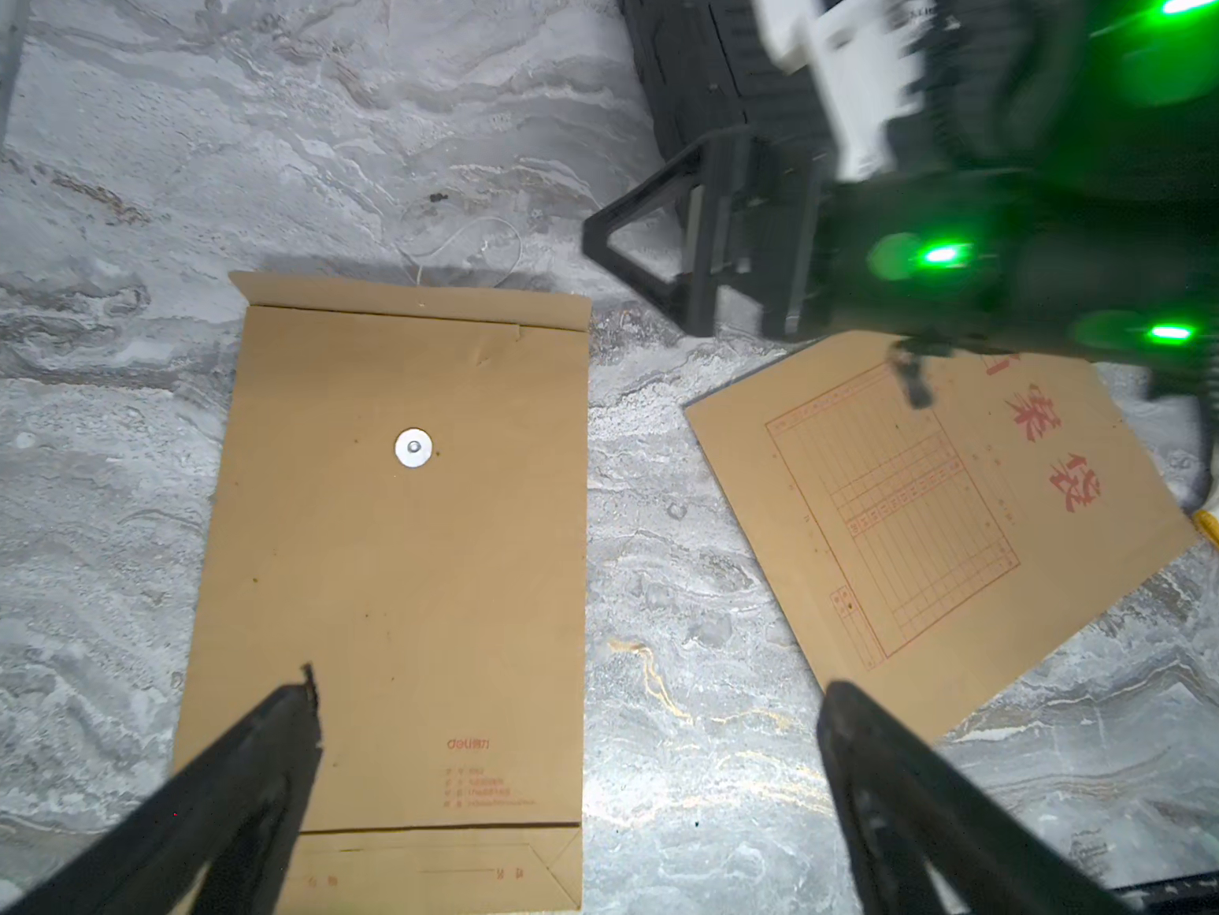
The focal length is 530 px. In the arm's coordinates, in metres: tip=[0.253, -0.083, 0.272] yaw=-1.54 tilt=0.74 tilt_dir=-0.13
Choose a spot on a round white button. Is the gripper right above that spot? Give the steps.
Round white button: pixel (412, 449)
Spot straight below the gripper: (511, 609)
Gap right in the image ≈ -0.069 m
Gap up in the image ≈ 0.097 m
Image right, in the arm's axes = (cos(yaw), sin(yaw)) = (cos(-1.54), sin(-1.54)) = (0.031, -1.000)
Image up, in the arm's axes = (-sin(yaw), cos(yaw)) = (1.000, 0.031)
Move = gap right × image right + gap up × image up = -0.069 × (0.031, -1.000) + 0.097 × (1.000, 0.031) = (0.095, 0.072) m
New position = tip + move = (0.253, -0.083) + (0.095, 0.072) = (0.348, -0.011) m
Length of the move = √(0.095² + 0.072²) = 0.119 m
Lined up (within 0.02 m)? 0.119 ≥ 0.02, so no
